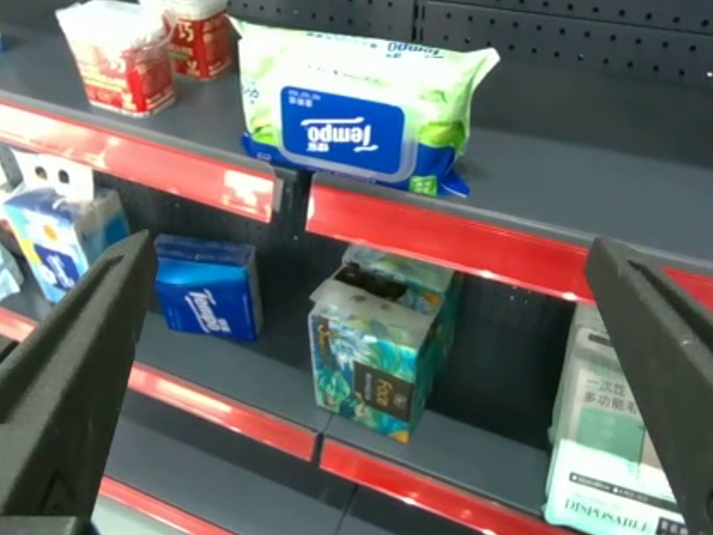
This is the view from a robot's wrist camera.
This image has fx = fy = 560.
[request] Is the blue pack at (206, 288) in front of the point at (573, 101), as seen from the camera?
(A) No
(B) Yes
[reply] (A)
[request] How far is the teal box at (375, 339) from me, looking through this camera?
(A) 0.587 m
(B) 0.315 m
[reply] (A)
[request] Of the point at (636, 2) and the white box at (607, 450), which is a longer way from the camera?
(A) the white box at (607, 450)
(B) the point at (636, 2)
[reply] (A)
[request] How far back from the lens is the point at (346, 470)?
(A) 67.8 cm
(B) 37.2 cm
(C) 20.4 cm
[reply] (A)
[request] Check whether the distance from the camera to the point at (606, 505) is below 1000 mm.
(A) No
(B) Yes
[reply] (B)
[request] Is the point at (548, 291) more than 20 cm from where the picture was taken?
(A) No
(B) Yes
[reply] (B)
